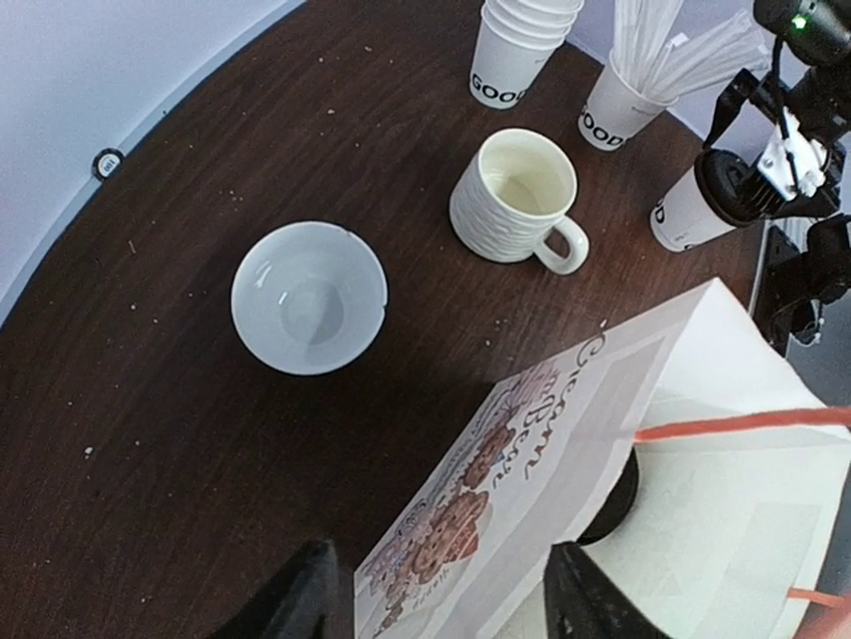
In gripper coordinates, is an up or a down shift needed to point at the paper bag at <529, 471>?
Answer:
Down
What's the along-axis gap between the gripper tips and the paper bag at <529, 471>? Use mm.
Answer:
67 millimetres
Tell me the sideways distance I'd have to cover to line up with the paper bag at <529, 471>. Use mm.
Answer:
Right: 34 millimetres
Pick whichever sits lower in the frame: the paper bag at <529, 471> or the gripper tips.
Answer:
The gripper tips
